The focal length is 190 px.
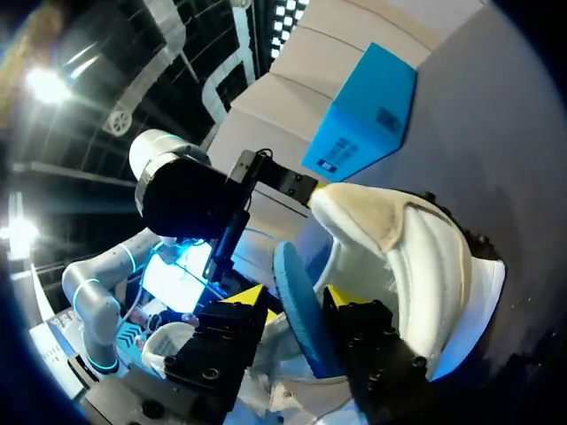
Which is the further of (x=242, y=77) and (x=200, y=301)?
(x=242, y=77)

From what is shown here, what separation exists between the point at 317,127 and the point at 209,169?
1.862 m

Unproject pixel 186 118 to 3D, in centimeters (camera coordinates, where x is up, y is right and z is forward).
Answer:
(280.0, -308.0, 402.8)

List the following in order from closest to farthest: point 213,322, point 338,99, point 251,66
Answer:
1. point 213,322
2. point 338,99
3. point 251,66

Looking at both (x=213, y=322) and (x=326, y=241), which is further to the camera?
(x=326, y=241)

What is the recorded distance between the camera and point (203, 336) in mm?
62

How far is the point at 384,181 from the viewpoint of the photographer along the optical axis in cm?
28.6

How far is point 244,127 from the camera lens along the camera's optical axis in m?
1.684

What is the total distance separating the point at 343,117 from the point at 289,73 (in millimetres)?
2194

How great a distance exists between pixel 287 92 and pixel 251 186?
84.32 inches

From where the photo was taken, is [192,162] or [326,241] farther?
[326,241]

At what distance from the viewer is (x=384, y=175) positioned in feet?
0.976

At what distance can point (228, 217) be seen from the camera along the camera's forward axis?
0.531 ft

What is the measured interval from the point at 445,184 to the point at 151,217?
0.265 m

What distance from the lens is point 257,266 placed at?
6.385 ft

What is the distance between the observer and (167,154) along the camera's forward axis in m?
0.116

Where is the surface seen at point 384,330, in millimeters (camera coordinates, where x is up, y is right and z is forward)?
(-52, 41, 67)

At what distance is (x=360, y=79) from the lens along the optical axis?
0.871 feet

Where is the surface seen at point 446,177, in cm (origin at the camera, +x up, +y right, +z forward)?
(4.2, 15.6, 14.5)

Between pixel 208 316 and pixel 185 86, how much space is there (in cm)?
538.6

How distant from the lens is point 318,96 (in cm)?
186.6

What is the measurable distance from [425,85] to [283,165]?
159.7 centimetres

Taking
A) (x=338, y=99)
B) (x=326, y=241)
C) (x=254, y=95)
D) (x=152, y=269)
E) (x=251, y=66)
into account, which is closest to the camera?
(x=338, y=99)
